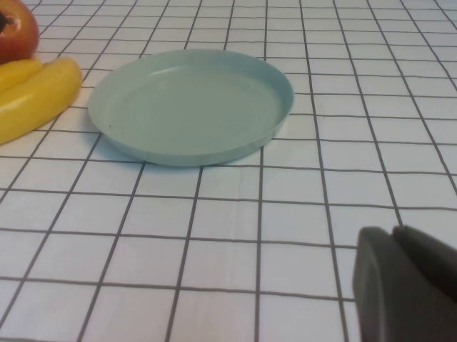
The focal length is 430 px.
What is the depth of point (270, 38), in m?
0.55
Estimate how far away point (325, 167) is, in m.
0.36
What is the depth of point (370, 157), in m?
0.37
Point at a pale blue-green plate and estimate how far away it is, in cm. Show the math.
Location: (274, 107)
Edges: (88, 107), (290, 107)
Size in pixels = 290 - 88 = 202 px
True size ≈ 18.7 cm
Distance from the camera = focal length × true size / size in pixels = 430 × 18.7 / 202 = 39.8 cm
